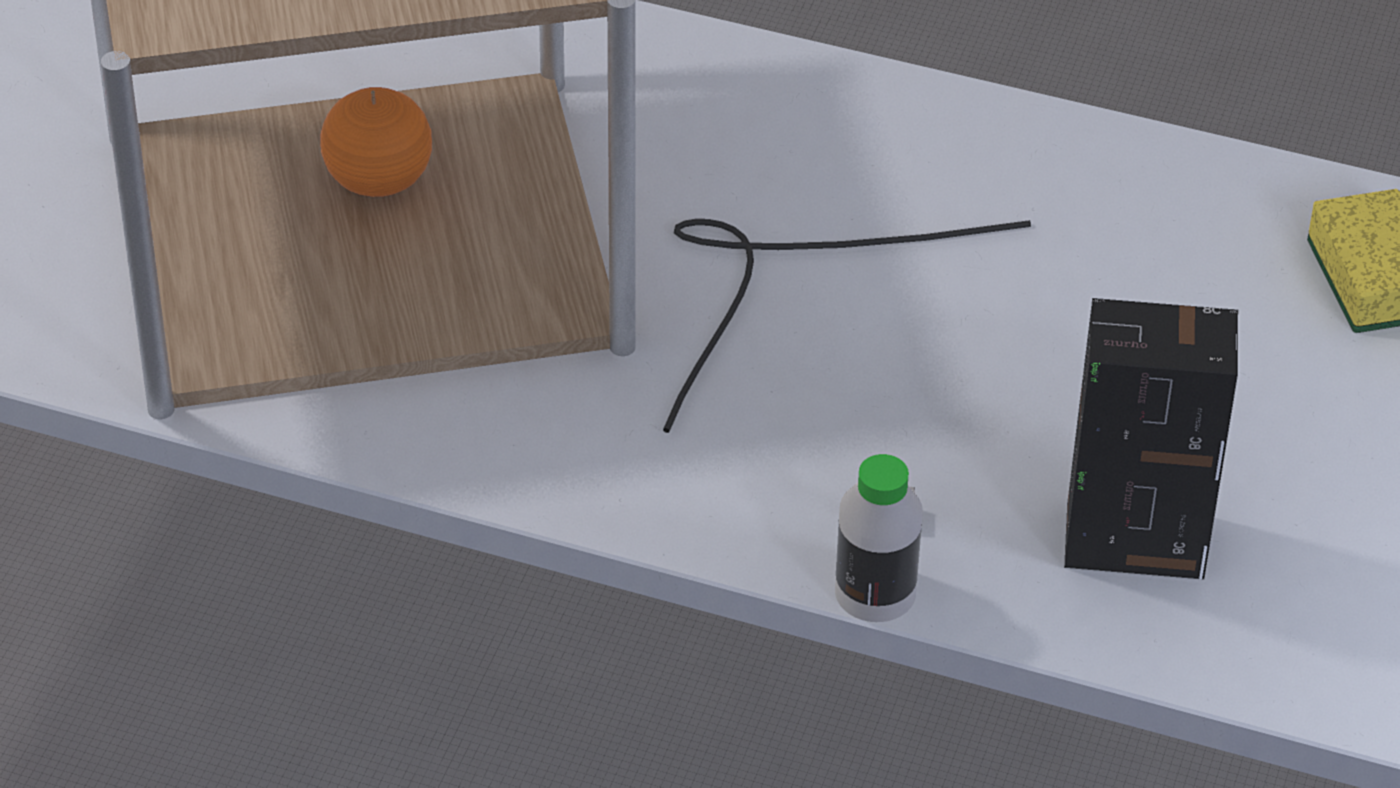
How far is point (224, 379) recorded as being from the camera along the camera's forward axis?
7.932 ft

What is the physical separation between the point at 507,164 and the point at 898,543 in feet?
1.547

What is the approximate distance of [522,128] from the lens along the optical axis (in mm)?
2589

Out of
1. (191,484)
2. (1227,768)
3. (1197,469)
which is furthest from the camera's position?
(191,484)

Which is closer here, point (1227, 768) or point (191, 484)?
point (1227, 768)

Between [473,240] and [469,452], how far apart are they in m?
0.183

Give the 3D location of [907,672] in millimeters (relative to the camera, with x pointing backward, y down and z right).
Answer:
(-3304, 245, 183)

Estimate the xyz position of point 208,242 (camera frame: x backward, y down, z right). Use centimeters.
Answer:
(-250.6, -10.1, -32.8)

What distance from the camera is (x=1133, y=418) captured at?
222.9cm

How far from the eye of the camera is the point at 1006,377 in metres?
2.445

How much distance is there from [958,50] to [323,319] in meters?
1.552

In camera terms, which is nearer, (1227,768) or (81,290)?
(81,290)

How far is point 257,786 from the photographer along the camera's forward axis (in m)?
3.207

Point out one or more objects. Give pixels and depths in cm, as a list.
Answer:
- bottle (878, 542): 224.5 cm

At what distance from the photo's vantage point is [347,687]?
10.776 ft

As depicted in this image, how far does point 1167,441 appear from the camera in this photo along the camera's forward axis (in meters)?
2.240

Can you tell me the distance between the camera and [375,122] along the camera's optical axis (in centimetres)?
249.2

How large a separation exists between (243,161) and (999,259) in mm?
519
